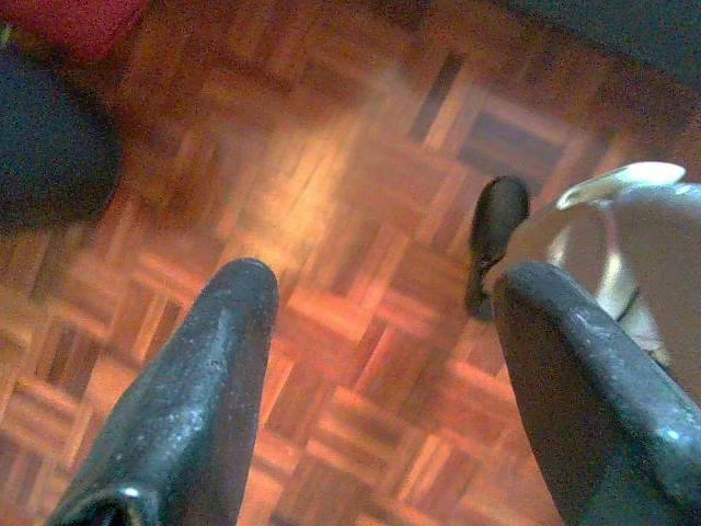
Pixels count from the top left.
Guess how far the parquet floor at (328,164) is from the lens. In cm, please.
That's 62.9 centimeters.

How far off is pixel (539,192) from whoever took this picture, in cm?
About 59.7 centimeters.

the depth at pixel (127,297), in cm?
Approximately 69.8 centimeters.

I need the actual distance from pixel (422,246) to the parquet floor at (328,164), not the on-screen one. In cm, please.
I'd say 17.8 centimeters.

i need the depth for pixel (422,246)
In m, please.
0.624 meters.

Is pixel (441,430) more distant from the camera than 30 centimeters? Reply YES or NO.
YES

